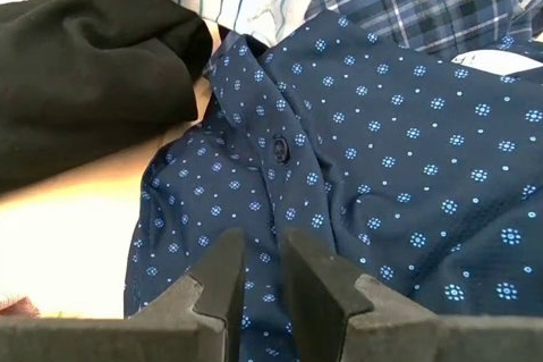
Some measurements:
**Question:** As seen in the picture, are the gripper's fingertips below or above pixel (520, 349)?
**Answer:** above

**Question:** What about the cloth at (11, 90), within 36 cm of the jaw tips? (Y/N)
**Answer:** Y

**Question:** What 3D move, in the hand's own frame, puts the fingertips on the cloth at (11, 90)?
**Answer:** left by 11.9 cm, up by 3.3 cm, forward by 9.4 cm

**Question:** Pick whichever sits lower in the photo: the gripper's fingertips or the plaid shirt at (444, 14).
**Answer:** the gripper's fingertips

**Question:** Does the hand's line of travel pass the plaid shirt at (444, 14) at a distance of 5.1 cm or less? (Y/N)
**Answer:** N

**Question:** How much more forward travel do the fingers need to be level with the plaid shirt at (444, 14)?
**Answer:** 9.5 cm

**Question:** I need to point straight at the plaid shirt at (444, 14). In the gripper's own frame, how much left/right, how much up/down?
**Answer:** right by 9.5 cm, up by 6.9 cm

